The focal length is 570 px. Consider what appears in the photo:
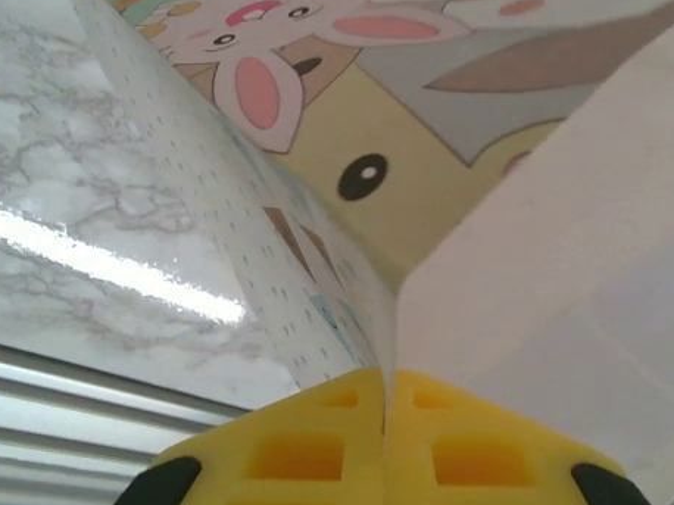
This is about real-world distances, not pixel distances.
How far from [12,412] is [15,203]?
0.410ft

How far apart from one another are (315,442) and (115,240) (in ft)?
0.904

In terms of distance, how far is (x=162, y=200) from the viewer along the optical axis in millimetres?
321

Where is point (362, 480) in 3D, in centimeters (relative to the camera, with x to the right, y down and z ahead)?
(0.3, 2.4, 6.2)

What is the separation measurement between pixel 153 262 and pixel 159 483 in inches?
11.25

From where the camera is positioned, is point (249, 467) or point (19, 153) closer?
point (249, 467)

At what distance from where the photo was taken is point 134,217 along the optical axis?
0.318 m

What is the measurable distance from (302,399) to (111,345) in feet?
0.967

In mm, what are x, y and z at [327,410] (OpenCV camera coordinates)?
(-1, 21, 77)

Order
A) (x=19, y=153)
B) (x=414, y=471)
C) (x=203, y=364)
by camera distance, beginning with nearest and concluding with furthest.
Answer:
1. (x=414, y=471)
2. (x=19, y=153)
3. (x=203, y=364)

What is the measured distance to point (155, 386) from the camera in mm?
372

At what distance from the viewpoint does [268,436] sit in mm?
72

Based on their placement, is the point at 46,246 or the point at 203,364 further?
the point at 203,364

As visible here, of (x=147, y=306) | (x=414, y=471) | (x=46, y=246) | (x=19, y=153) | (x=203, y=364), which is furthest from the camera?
(x=203, y=364)

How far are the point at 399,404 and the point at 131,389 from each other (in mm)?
323

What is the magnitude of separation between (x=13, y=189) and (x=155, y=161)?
6.7cm

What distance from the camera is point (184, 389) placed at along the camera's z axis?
1.248 ft

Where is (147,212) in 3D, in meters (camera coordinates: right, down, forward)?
(-0.103, -0.022, 0.320)

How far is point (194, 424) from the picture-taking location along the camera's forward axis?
39.6 cm

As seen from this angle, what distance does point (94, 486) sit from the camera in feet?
1.250

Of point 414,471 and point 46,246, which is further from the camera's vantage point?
point 46,246

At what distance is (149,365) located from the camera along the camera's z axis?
0.362m

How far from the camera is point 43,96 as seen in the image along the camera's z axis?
274 mm
